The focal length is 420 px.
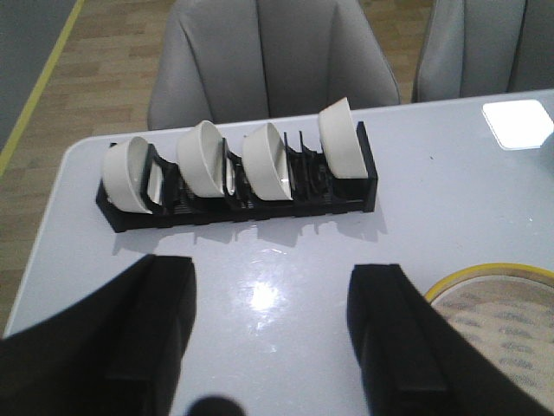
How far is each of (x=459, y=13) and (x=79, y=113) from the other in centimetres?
188.7

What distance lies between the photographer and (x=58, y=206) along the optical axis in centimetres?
69.8

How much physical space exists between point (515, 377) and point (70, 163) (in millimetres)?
725

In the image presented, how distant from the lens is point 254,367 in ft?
1.702

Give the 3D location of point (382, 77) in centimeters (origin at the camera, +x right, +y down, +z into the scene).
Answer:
(19.2, -20.4, 78.2)

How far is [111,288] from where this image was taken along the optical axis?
9.2 cm

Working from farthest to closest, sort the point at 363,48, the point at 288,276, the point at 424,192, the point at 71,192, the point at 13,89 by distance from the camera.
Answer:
1. the point at 13,89
2. the point at 363,48
3. the point at 71,192
4. the point at 424,192
5. the point at 288,276

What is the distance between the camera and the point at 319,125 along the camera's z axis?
0.584 meters

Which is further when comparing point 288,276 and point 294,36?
point 294,36

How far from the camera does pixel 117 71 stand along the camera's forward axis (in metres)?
2.360

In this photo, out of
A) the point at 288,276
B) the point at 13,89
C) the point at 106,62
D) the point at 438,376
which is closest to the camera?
the point at 438,376

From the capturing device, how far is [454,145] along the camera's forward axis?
71.9 cm

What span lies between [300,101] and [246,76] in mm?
124

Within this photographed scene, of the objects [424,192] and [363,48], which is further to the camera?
[363,48]

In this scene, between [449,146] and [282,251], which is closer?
[282,251]

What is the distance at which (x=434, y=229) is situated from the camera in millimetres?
622

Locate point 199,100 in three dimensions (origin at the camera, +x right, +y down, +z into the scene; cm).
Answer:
(-15.6, -17.5, 84.9)

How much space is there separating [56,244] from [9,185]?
4.803 feet

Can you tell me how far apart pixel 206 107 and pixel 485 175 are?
53.4 cm

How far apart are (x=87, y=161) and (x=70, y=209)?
0.339 feet

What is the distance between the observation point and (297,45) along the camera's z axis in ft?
2.727

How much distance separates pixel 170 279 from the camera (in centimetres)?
10.2

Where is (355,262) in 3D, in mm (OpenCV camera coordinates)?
(109, 103, 598)
